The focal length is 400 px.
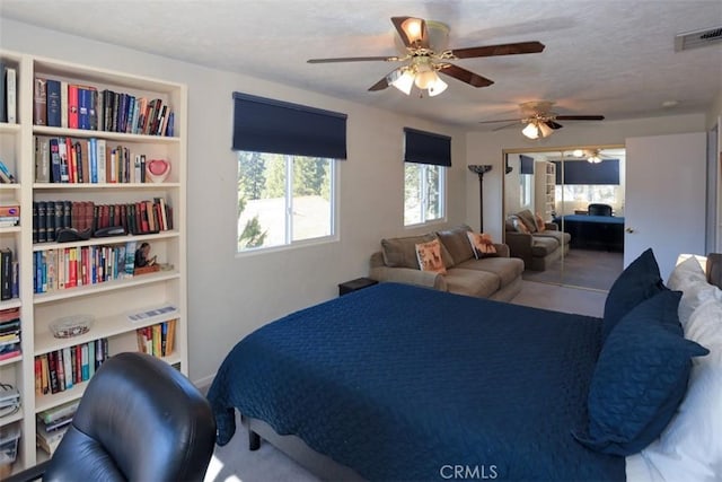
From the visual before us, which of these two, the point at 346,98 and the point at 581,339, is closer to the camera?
the point at 581,339

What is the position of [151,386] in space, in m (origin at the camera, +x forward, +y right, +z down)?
(1.05, -0.54, 0.38)

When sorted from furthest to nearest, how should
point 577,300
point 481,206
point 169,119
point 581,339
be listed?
point 481,206, point 577,300, point 169,119, point 581,339

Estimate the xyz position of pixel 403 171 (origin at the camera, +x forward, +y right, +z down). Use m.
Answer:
(5.05, 0.53, -0.88)

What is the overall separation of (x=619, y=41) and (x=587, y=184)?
3.76 m

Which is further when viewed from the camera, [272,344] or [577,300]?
[577,300]

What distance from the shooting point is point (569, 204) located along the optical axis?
6004 millimetres

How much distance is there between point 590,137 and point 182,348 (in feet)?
18.4

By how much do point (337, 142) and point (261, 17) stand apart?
1948 millimetres

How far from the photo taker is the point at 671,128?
16.5 feet

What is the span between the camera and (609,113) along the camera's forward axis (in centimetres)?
480

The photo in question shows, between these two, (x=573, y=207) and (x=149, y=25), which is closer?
(x=149, y=25)

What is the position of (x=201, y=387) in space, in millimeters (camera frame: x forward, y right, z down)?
(3078, -1217, 1118)

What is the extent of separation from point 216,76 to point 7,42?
1.22 metres

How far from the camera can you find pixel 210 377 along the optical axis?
318 cm

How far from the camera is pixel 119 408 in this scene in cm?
110

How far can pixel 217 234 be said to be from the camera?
317 centimetres

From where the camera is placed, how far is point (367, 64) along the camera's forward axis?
9.77 ft

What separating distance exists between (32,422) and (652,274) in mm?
3276

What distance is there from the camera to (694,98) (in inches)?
160

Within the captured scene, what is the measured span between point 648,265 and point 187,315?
2.98 metres

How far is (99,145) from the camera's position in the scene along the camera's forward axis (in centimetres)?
232

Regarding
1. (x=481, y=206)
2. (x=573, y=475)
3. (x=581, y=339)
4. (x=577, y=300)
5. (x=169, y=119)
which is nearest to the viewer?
(x=573, y=475)
